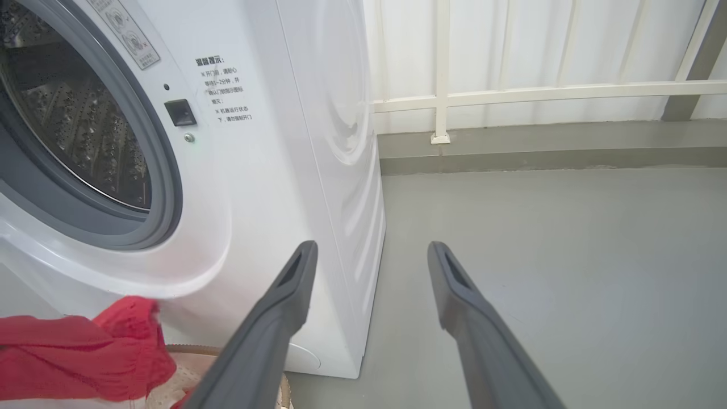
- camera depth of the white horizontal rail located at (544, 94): 86.0cm
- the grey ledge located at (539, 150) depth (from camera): 86.8cm
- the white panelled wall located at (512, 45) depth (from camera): 84.4cm
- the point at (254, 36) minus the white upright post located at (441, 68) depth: -65.8cm
